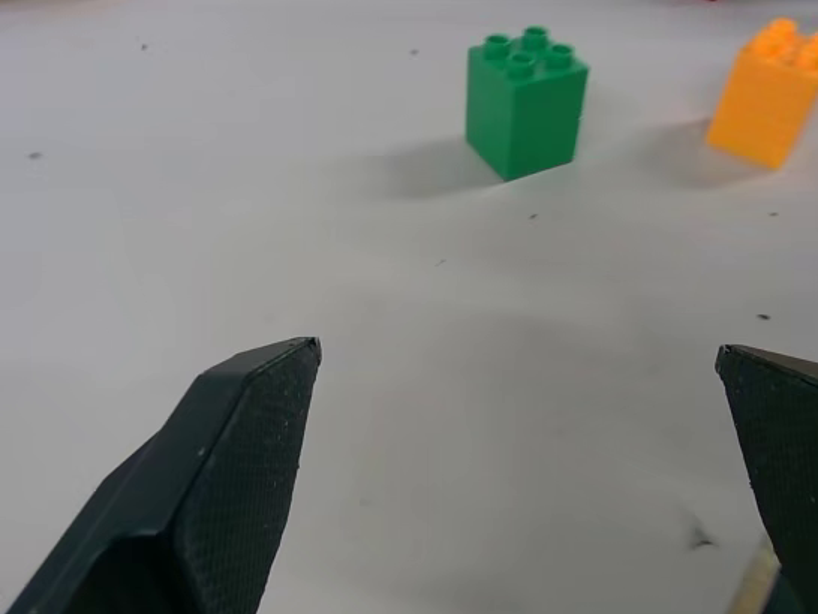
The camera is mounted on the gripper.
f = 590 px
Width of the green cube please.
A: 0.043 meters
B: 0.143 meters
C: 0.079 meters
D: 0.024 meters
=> A
